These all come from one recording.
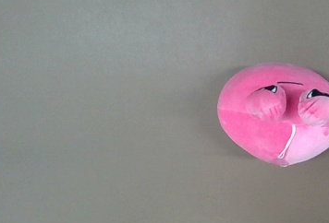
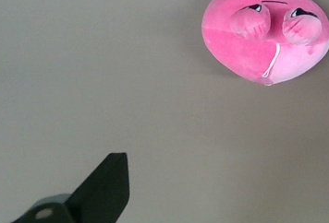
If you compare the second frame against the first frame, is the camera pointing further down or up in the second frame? down
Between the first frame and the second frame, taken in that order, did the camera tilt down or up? down
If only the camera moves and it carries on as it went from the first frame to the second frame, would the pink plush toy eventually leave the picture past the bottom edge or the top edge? the top edge
